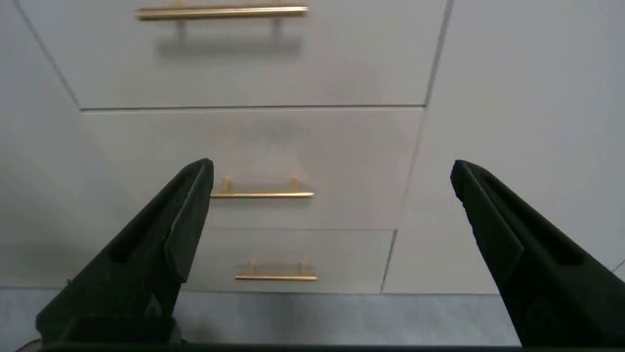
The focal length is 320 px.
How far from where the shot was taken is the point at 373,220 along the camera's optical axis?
50.2 cm

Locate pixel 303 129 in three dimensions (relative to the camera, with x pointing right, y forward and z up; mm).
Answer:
(-9, 377, 54)

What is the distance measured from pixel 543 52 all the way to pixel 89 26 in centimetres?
43.0

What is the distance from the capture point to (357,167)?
42.1cm

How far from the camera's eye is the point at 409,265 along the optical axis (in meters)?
0.599

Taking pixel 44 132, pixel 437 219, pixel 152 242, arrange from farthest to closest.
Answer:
1. pixel 437 219
2. pixel 44 132
3. pixel 152 242

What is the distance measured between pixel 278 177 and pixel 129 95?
20.1 centimetres

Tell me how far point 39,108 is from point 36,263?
0.474m

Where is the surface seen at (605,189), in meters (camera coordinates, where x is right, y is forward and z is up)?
(0.415, 0.443, -0.020)

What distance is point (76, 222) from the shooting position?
1.743ft

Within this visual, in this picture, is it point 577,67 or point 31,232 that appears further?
point 31,232

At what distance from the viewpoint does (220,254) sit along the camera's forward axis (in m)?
0.583

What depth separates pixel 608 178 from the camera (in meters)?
0.426

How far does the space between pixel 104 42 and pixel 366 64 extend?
25.7 cm

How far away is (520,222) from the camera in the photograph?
0.316 ft

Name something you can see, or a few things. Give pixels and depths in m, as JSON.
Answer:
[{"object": "drawers", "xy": [253, 147], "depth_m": 0.399}]

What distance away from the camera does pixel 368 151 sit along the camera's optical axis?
1.310 feet

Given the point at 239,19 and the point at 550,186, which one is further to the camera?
the point at 550,186
